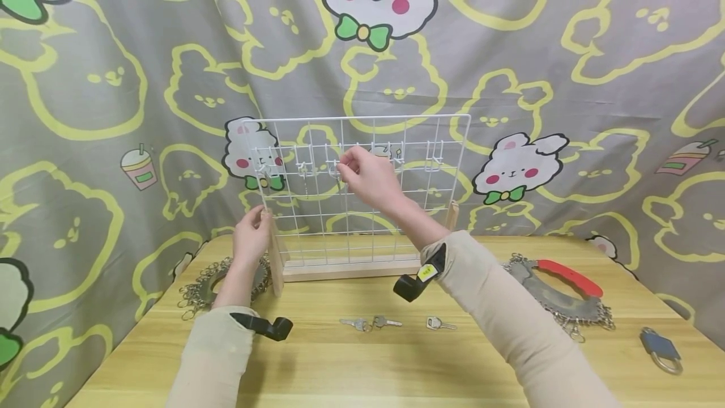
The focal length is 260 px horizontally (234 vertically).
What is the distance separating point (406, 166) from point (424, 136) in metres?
0.084

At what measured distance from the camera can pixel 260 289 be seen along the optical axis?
21.16 inches

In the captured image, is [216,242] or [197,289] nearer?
[197,289]

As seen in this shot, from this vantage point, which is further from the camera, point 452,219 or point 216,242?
point 216,242

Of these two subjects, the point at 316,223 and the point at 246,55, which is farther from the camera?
the point at 316,223

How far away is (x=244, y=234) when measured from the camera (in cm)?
42.0

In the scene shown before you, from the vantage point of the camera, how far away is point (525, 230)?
69.6 centimetres

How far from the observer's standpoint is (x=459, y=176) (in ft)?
1.960

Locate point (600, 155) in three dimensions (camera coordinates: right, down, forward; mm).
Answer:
(499, -115, 551)

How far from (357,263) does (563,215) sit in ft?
1.725

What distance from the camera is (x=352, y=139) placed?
0.587m

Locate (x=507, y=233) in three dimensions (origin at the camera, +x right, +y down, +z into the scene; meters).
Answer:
(0.390, 0.085, 0.706)

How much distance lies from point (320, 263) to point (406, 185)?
0.936 ft

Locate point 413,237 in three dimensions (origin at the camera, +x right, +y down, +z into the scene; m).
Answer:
(0.062, 0.043, 0.317)

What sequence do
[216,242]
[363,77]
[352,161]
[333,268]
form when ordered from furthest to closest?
[216,242] → [333,268] → [363,77] → [352,161]

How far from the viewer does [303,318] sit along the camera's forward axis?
488 mm

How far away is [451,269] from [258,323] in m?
0.260

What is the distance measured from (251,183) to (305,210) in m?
0.146

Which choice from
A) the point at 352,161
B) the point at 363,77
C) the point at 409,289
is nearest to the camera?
the point at 409,289

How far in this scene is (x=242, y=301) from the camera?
1.235ft

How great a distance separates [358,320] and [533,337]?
311mm

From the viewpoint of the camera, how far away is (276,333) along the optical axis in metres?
0.356

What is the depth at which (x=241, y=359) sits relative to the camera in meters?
0.313
